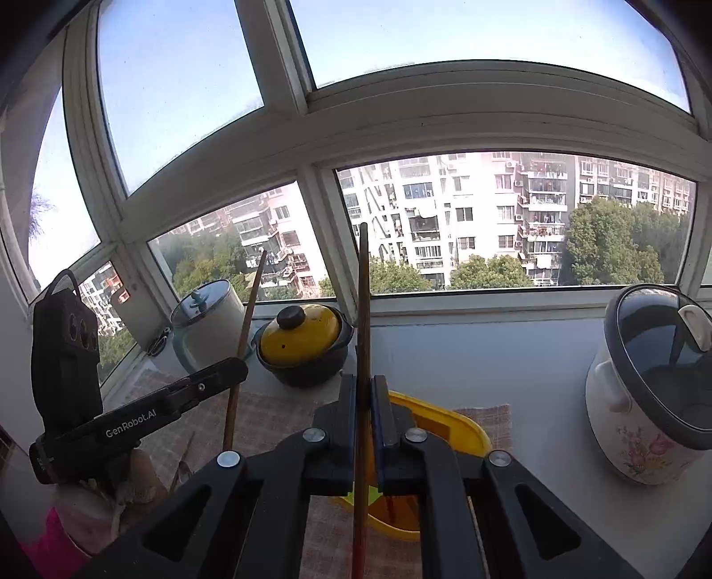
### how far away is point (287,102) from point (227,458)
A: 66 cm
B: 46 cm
B: 46 cm

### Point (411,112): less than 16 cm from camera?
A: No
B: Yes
A: No

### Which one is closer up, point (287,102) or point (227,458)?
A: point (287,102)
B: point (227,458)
B: point (227,458)

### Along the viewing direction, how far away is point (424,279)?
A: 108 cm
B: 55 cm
B: 55 cm

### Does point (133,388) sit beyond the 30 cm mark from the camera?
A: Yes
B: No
A: Yes

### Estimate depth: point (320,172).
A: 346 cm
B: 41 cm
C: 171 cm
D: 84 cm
B: 41 cm

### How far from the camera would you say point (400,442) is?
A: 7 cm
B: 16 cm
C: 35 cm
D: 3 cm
A: 7 cm

